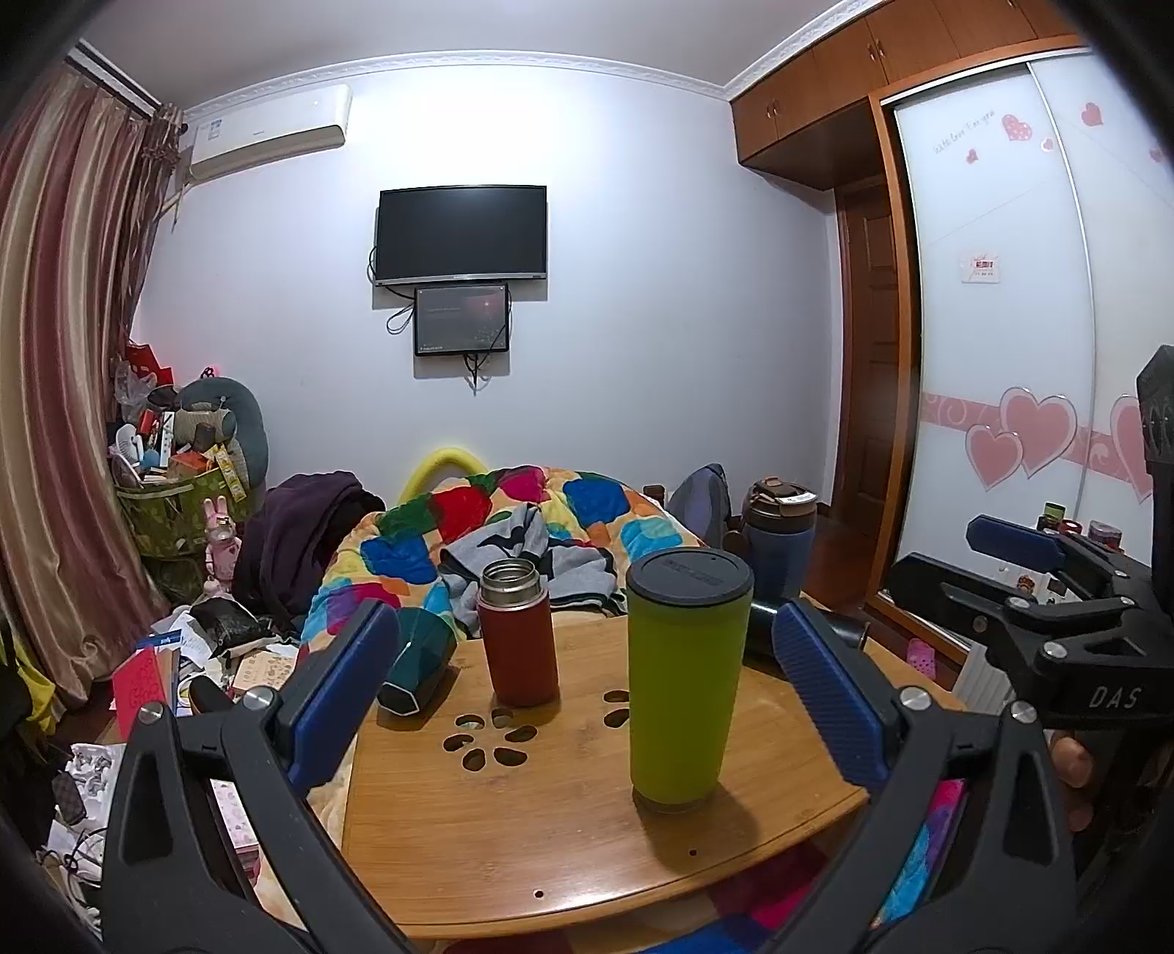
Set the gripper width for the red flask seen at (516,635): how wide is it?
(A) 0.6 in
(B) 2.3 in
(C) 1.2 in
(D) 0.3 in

(B)

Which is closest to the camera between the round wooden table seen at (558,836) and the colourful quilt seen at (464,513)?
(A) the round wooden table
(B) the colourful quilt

(A)

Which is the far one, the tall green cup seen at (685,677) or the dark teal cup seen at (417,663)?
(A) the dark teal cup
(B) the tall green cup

(A)

